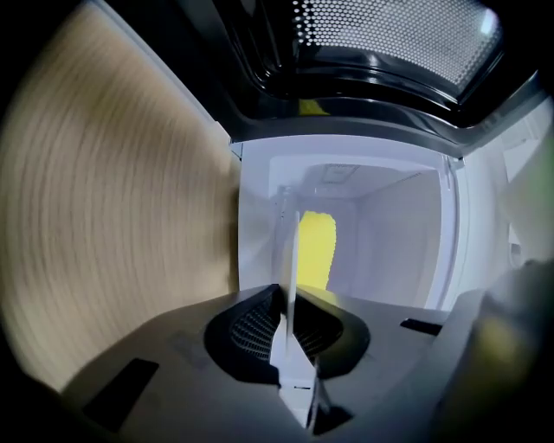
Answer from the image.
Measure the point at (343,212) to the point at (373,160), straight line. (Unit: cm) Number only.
23
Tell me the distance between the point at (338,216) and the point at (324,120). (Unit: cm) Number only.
27
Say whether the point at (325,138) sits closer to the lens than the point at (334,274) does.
yep
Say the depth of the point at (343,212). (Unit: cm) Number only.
31
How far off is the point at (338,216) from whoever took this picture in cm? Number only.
31
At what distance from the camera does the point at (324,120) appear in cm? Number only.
8
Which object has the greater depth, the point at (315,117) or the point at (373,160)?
point at (373,160)
